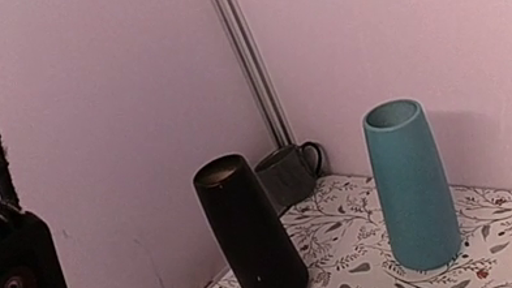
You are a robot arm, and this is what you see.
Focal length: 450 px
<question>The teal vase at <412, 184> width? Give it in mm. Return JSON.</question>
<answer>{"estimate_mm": 84}</answer>
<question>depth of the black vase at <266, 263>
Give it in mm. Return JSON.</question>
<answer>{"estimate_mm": 575}</answer>
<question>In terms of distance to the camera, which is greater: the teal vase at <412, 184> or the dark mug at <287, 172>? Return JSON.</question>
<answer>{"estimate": "dark mug"}</answer>
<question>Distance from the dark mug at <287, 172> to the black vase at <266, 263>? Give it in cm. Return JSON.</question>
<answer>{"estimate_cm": 27.2}</answer>
